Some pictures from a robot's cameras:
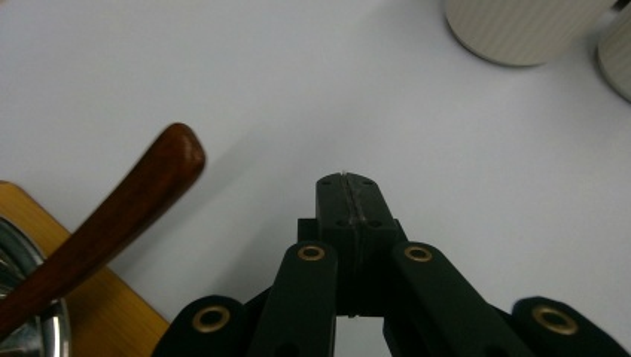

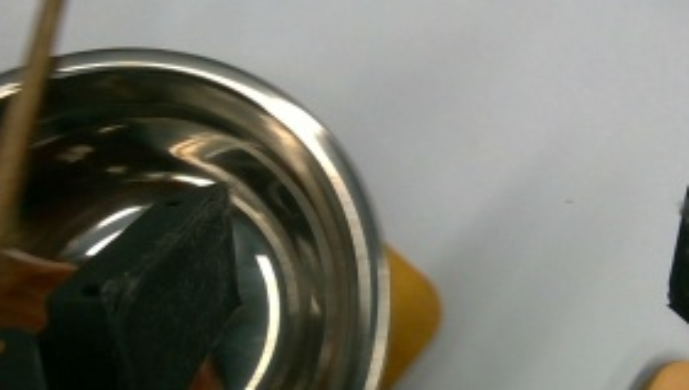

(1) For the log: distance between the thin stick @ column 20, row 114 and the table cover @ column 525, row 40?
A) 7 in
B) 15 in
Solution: A
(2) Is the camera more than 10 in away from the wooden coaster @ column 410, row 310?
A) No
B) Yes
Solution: A
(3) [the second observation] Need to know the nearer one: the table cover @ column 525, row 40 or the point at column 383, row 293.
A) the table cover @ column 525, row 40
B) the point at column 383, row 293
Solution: B
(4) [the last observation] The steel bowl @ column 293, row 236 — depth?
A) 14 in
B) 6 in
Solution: B
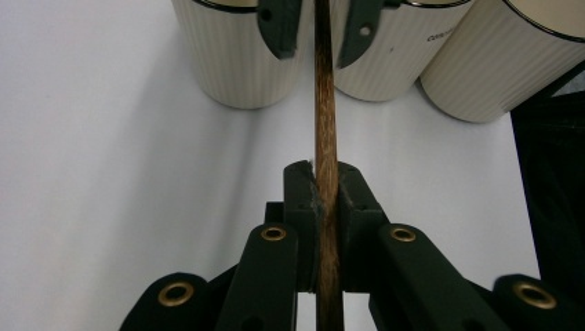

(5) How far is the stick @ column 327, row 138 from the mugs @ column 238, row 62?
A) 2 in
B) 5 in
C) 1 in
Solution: B
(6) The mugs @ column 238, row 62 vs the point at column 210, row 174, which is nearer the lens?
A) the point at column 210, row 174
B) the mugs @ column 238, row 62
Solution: B
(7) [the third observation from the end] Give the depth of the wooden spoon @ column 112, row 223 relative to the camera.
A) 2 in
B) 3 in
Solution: B
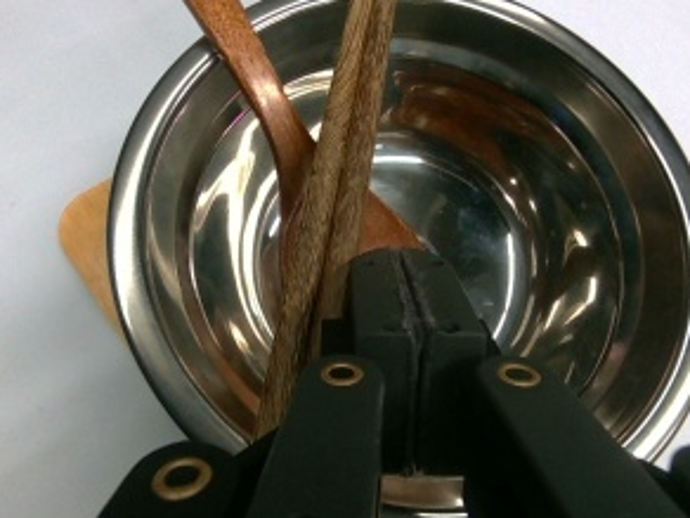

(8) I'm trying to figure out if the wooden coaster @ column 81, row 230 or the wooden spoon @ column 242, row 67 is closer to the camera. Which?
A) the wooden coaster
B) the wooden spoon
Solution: B
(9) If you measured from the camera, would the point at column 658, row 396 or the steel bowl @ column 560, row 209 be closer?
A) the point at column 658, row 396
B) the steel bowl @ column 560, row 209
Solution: A
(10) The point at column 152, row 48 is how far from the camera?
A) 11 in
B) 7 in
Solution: B
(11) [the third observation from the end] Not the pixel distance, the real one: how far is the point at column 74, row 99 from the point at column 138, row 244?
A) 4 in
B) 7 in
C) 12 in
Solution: A
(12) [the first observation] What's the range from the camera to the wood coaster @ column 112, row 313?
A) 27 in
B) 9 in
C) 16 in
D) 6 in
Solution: D
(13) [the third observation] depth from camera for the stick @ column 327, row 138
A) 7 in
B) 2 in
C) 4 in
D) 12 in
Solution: C
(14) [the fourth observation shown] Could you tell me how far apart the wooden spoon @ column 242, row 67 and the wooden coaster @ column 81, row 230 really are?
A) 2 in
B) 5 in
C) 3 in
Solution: C
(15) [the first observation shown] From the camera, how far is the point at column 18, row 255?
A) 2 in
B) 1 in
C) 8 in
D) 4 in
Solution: D
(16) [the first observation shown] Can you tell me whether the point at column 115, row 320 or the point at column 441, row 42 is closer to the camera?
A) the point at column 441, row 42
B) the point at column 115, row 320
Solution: B
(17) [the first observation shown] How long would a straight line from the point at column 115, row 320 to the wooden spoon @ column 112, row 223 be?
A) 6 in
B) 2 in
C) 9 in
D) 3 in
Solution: D
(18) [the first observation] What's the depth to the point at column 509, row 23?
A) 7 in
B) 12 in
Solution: A
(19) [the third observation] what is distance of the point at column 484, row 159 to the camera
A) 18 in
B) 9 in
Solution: B
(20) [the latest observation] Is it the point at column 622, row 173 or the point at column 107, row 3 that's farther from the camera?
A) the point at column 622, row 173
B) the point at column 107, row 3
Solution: B
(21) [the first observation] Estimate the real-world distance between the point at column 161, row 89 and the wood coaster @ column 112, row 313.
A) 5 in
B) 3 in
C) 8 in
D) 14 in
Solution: A
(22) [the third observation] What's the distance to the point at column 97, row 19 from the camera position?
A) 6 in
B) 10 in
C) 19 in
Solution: B
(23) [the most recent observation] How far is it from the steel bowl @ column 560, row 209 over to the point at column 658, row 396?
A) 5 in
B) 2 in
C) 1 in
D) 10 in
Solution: B
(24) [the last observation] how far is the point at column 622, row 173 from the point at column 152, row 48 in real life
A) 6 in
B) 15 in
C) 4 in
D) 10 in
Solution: A
